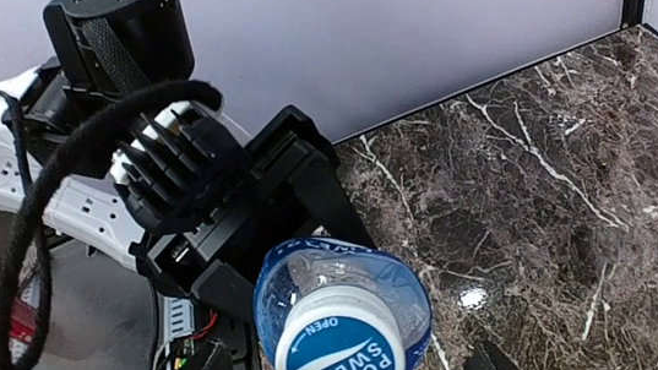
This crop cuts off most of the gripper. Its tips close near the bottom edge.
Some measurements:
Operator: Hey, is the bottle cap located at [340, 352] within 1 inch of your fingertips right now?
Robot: Yes.
